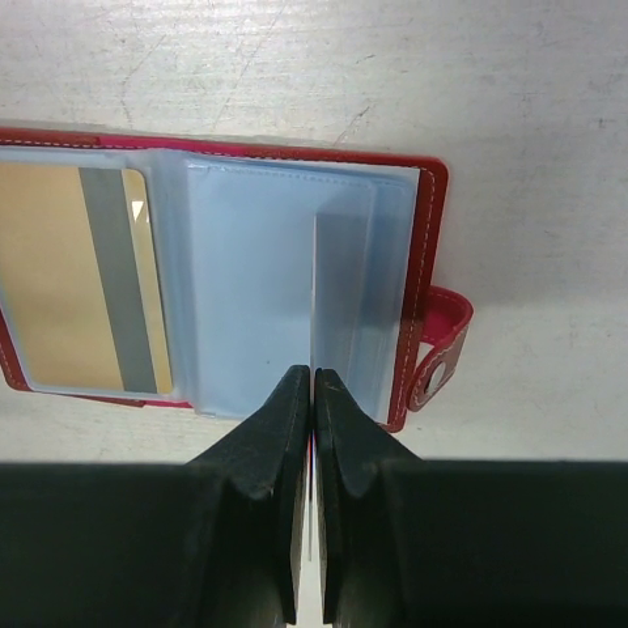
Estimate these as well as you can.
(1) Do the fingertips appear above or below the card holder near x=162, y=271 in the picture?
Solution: below
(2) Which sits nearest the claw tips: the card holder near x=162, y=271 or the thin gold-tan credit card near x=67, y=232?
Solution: the card holder
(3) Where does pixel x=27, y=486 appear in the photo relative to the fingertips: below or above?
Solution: below
